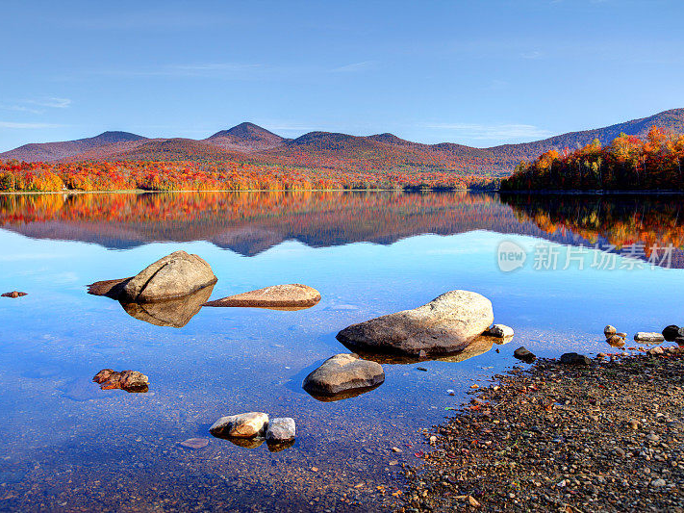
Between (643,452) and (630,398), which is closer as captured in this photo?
(643,452)

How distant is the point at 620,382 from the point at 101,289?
1925 cm

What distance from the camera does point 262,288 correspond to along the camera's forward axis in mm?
20432

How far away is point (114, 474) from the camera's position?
750 centimetres

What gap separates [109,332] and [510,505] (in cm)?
1258

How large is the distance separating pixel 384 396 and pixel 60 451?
6.06 m

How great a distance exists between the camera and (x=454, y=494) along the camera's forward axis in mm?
6796

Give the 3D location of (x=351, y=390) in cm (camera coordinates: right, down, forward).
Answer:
(20, 288, 1057)

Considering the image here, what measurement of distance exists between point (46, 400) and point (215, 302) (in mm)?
8537

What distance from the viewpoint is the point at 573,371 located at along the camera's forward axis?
1115 cm

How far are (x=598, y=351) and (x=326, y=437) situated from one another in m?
8.13

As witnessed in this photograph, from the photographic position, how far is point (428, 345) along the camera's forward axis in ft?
42.3

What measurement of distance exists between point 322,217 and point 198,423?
5946 centimetres

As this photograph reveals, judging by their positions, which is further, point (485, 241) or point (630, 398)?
point (485, 241)

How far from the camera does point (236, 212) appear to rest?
76249 millimetres

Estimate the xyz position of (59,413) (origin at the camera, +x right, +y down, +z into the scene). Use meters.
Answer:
(-5.57, 3.09, 9.47)

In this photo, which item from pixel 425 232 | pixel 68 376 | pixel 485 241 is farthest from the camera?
pixel 425 232

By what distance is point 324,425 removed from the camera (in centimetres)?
903

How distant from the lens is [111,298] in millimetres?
19440

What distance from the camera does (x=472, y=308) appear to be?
14.5 m

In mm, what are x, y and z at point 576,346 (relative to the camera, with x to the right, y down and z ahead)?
(6271, 2421, 13329)

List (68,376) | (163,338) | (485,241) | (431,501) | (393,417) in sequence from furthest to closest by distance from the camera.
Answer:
(485,241), (163,338), (68,376), (393,417), (431,501)

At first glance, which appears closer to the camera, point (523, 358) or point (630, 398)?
point (630, 398)
